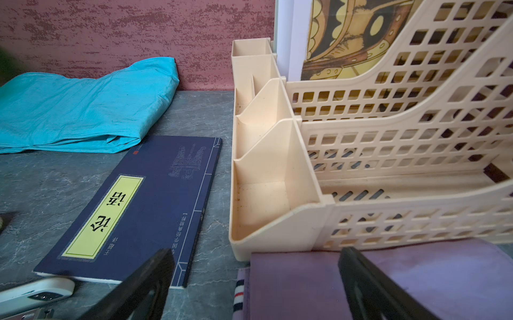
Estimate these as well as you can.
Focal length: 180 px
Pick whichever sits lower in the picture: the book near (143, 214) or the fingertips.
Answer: In the picture, the fingertips appear lower than the book near (143, 214).
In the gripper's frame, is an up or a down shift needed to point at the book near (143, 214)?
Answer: The gripper should go down.
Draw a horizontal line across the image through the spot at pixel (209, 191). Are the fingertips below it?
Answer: Yes.
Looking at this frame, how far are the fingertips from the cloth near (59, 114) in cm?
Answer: Estimated at 43.6 cm.
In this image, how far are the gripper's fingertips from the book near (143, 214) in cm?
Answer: 17.0 cm, roughly.
